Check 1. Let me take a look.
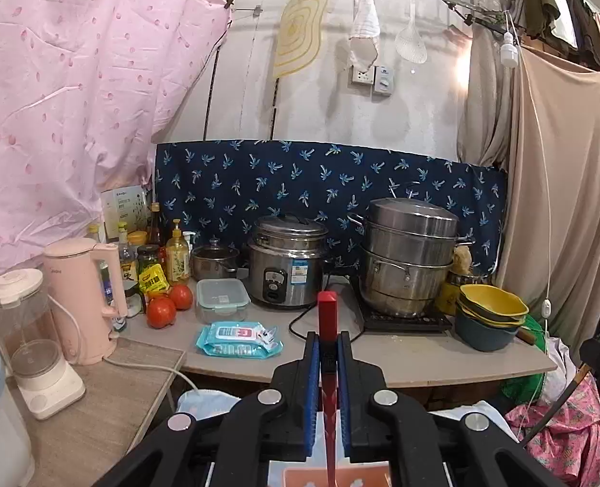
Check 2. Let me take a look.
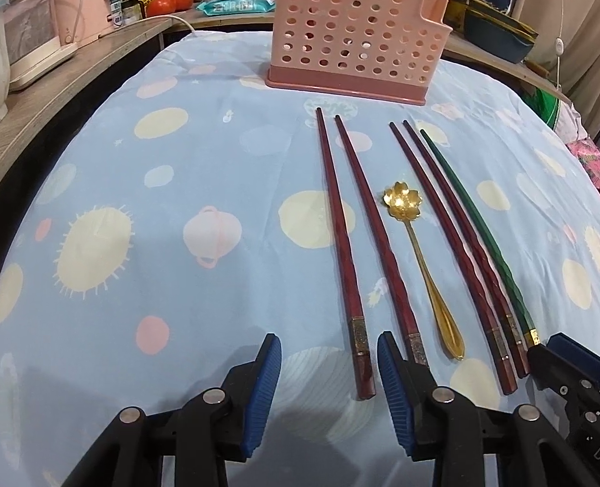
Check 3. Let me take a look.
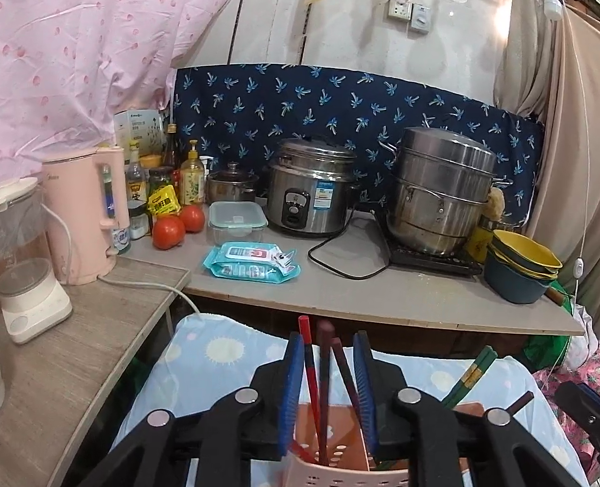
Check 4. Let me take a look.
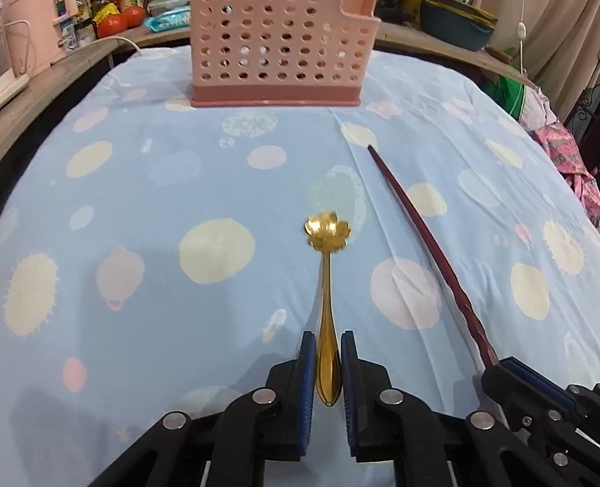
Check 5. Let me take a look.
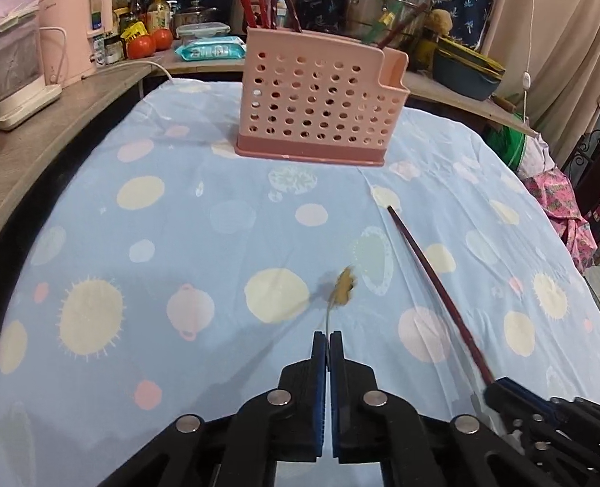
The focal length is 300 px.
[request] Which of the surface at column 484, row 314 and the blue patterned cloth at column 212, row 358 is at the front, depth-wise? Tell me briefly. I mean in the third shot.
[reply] That's the blue patterned cloth at column 212, row 358.
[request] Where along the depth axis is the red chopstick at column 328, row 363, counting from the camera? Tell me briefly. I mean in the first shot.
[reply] Maybe 11.3 cm.
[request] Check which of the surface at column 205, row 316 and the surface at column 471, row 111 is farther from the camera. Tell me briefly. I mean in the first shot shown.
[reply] Looks like the surface at column 471, row 111.
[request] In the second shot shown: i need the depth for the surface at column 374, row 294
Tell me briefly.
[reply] It's about 15.1 cm away.
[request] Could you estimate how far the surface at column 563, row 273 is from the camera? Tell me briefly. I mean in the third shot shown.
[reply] 93.6 cm or so.
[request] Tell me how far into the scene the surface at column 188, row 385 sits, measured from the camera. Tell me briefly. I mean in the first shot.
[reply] It's roughly 57.4 cm from the lens.
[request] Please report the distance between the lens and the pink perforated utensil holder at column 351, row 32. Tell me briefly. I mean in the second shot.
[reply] It's about 23.1 cm away.
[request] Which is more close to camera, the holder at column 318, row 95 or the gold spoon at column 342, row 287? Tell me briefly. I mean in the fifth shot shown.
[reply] The gold spoon is closest.
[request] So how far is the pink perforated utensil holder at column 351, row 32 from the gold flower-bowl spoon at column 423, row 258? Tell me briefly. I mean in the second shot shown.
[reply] ~22.6 cm
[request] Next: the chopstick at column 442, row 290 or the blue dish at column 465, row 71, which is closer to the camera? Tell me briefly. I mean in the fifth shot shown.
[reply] The chopstick sits closer.
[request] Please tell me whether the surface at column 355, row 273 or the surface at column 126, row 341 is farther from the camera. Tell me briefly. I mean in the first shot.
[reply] The surface at column 355, row 273, I'd say.
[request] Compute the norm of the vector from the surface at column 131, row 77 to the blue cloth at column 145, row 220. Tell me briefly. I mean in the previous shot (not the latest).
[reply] My estimate is 30.5 cm.
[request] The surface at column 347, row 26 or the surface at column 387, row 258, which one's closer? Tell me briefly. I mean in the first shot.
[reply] the surface at column 387, row 258
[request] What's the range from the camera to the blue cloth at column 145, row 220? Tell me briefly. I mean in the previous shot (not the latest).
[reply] Roughly 18.1 cm.
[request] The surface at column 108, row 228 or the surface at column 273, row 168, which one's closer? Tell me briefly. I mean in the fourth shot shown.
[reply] Going with the surface at column 108, row 228.
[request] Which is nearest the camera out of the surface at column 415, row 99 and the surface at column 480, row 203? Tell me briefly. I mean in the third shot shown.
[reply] The surface at column 480, row 203 sits closer.
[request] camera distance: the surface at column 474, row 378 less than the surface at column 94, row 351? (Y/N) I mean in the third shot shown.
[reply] Y
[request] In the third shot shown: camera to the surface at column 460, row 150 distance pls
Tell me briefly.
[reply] 60.4 cm.
